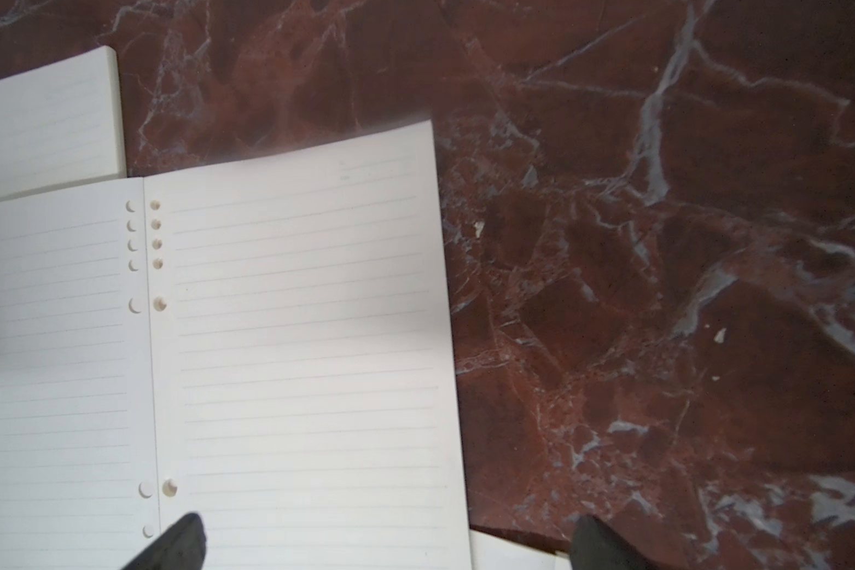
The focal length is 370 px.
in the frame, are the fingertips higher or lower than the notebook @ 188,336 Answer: lower
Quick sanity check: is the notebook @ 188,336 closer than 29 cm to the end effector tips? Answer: yes
